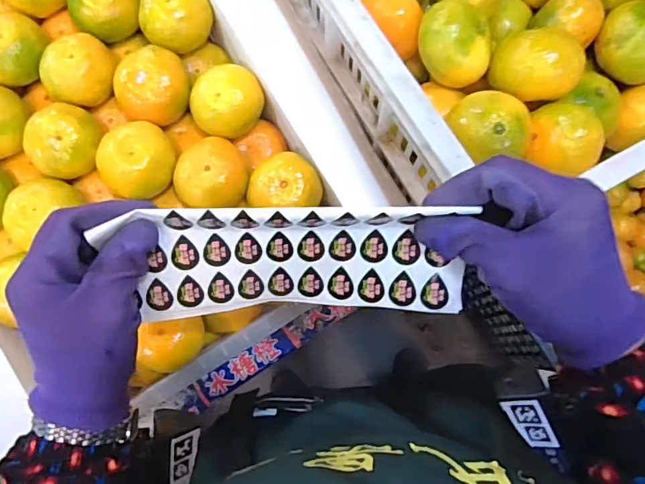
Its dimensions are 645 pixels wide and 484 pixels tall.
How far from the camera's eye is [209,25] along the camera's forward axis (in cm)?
46.8

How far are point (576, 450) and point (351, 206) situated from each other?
244mm

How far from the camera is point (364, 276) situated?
327mm

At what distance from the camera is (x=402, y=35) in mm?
429

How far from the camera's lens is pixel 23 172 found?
459mm

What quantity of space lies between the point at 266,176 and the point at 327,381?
2.986 feet

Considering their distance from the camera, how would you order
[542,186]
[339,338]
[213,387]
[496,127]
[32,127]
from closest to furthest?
[542,186]
[496,127]
[32,127]
[213,387]
[339,338]

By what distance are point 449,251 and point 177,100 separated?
297mm

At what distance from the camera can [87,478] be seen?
268 mm

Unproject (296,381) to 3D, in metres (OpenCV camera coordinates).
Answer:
(-0.071, 0.355, 1.263)

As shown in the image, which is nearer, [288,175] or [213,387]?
[288,175]

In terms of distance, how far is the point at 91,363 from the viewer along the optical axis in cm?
26.7

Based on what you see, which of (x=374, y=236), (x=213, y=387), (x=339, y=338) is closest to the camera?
(x=374, y=236)

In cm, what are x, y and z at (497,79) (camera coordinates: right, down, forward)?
(13.9, -13.1, 41.8)

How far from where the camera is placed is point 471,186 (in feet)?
0.931

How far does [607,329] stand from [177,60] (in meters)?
0.402

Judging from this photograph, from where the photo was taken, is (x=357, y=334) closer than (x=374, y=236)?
No

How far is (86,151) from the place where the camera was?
0.441 m

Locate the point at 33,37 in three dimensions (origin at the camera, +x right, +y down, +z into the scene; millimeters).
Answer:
(-265, -187, 439)

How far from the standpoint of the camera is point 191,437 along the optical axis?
334 millimetres

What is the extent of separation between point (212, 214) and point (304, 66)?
0.242 metres

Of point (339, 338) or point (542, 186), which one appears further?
point (339, 338)

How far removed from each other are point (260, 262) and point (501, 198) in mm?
148
